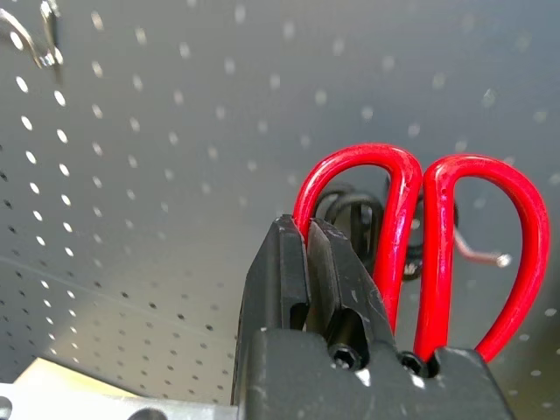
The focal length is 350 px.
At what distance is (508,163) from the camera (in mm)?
153

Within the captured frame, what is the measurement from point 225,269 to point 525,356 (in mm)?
190

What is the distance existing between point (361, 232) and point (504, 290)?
0.297 ft

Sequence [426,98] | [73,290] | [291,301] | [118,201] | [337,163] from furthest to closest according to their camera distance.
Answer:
[73,290], [118,201], [426,98], [337,163], [291,301]

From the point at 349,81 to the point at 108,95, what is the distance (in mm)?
123

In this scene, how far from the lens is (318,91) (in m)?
0.156

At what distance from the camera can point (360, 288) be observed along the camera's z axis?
0.264 feet

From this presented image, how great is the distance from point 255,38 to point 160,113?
6.3 centimetres

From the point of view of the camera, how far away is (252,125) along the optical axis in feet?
0.559

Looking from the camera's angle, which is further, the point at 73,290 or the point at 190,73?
the point at 73,290

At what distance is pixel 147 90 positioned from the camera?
0.173 m

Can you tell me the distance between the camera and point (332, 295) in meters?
0.080

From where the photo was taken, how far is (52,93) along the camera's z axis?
18.5 cm

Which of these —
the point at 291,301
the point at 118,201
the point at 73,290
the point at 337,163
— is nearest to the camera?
the point at 291,301

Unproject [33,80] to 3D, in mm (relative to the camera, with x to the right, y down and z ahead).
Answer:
(-129, -70, 183)

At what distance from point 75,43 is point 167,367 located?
0.836ft

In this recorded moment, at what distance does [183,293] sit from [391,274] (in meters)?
0.178

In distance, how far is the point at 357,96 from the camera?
0.153 metres

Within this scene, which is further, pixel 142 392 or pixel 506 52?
pixel 142 392

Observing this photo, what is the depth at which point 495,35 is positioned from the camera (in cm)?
13.1

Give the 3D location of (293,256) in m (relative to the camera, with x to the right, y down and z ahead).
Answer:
(0.004, 0.012, 0.091)

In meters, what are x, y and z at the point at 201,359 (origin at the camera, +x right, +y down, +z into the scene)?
(-0.062, 0.120, 0.281)

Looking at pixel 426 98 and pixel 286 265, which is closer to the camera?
pixel 286 265
